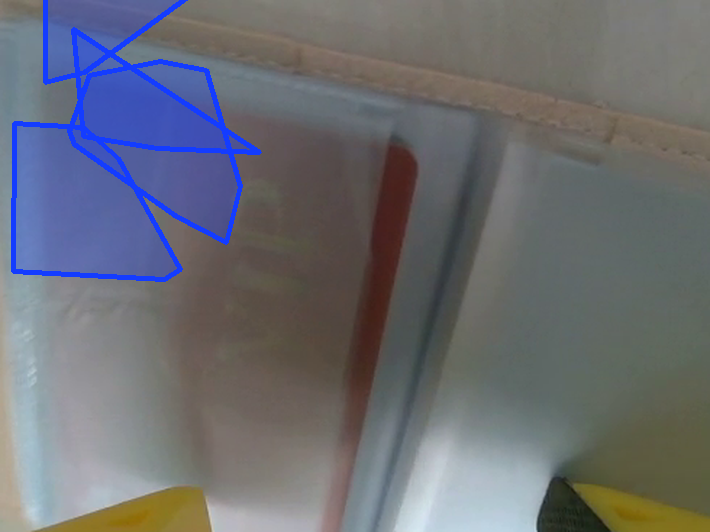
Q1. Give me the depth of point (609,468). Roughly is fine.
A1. around 94 mm

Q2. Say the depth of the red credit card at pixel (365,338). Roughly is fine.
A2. around 89 mm

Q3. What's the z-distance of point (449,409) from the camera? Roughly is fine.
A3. around 96 mm

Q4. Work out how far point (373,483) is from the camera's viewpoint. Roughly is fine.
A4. around 95 mm

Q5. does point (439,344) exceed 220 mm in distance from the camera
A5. nope

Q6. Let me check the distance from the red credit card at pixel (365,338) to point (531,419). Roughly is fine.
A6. around 32 mm

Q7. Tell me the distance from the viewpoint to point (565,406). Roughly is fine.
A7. around 92 mm

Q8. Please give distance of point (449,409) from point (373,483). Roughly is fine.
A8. around 18 mm

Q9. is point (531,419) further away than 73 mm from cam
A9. yep

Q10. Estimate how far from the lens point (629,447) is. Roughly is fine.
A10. around 92 mm

